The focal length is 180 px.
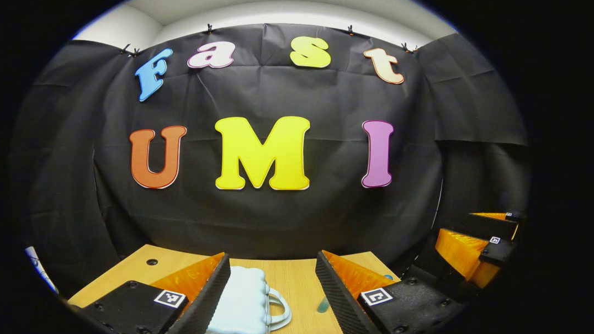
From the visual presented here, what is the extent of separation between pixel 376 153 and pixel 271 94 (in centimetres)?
46.4

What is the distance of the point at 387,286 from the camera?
64 millimetres

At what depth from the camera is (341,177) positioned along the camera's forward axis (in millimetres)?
614

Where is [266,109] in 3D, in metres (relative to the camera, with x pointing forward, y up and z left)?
(0.583, 0.232, 0.103)

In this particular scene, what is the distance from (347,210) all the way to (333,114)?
0.41m

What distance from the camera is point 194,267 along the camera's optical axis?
90 millimetres

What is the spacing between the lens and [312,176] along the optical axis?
23.60 inches

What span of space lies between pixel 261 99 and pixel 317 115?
8.30 inches

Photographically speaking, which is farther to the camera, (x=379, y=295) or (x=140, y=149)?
(x=140, y=149)

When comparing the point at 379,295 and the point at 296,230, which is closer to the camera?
the point at 379,295

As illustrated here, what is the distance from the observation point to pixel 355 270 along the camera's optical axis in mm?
97

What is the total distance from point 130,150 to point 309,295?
3.070 ft

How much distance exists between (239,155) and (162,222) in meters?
0.45

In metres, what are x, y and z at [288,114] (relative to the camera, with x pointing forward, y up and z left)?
(0.594, 0.213, 0.024)

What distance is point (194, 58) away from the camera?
53.5cm

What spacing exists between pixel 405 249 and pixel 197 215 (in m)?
0.95

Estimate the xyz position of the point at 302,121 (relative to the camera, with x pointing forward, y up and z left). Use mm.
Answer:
(598, 181, -23)

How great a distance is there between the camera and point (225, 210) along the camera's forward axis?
1.838ft

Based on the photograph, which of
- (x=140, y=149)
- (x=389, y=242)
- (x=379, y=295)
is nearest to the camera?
(x=379, y=295)

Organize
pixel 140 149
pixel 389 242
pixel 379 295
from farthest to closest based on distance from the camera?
pixel 389 242 → pixel 140 149 → pixel 379 295

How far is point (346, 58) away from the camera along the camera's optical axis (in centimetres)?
64.9

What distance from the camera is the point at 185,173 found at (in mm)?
536
